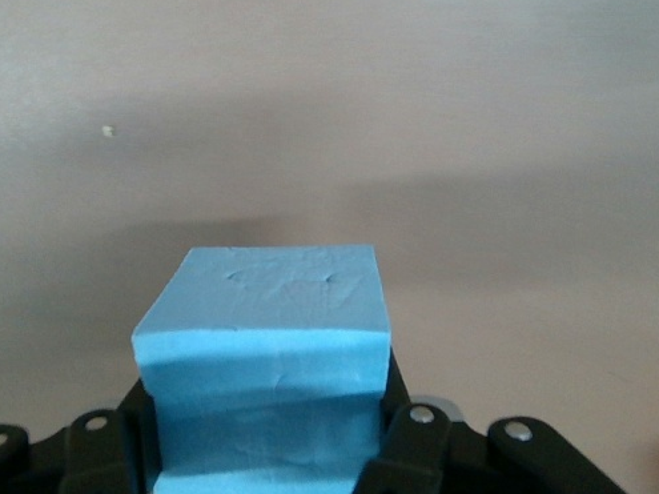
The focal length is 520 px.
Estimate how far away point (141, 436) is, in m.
0.119
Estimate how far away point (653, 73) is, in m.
0.241
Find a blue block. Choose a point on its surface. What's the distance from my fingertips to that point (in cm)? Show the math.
Where the fingertips would meet: pixel (275, 366), depth ≈ 16.4 cm
Blue block: pixel (260, 344), depth ≈ 12.2 cm
Ahead = object depth - fingertip depth = 12.2 - 16.4 = -4.2 cm
Right of the fingertips ≈ -0.1 cm
Down from the fingertips ≈ -2.1 cm
Total distance = √(ahead² + right² + down²) = √((-4.2)² + (-0.1)² + (-2.1)²) = 4.7 cm
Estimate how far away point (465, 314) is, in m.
0.277
